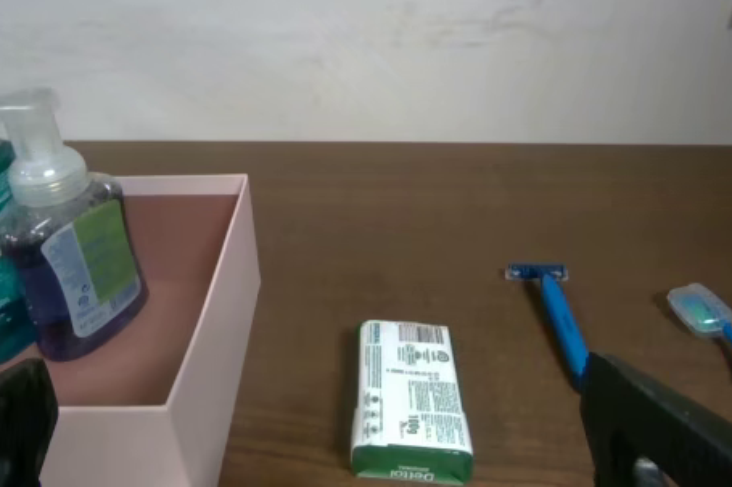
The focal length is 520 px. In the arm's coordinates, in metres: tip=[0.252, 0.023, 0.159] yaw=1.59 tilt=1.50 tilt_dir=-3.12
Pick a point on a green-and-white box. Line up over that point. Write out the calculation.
Green-and-white box: at (411, 431)
Spot straight below the gripper: below the image
Offset right in the image ≈ 0.044 m
Offset up in the image ≈ 0.097 m
Image right, in the arm's axes = (cos(yaw), sin(yaw)) = (cos(1.59), sin(1.59)) = (-0.019, 1.000)
Image up, in the arm's axes = (-sin(yaw), cos(yaw)) = (-1.000, -0.019)
Move = offset right * image right + offset up * image up = 0.044 * (-0.019, 1.000) + 0.097 * (-1.000, -0.019) = (-0.098, 0.042) m
Goal = tip + move = (0.252, 0.023) + (-0.098, 0.042) = (0.154, 0.065) m
Distance to move = sqrt((-0.098)^2 + 0.042^2) = 0.107 m
Lined up to begin with (within 0.02 m)? 0.107 >= 0.02, so no
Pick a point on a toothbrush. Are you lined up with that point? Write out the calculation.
Toothbrush: at (703, 312)
Spot straight below the gripper: below the image
Offset right in the image ≈ 0.246 m
Offset up in the image ≈ 0.188 m
Image right, in the arm's axes = (cos(yaw), sin(yaw)) = (cos(1.59), sin(1.59)) = (-0.019, 1.000)
Image up, in the arm's axes = (-sin(yaw), cos(yaw)) = (-1.000, -0.019)
Move = offset right * image right + offset up * image up = 0.246 * (-0.019, 1.000) + 0.188 * (-1.000, -0.019) = (-0.193, 0.242) m
Goal = tip + move = (0.252, 0.023) + (-0.193, 0.242) = (0.059, 0.265) m
Distance to move = sqrt((-0.193)^2 + 0.242^2) = 0.310 m
Lined up (within 0.02 m)? 0.310 >= 0.02, so no
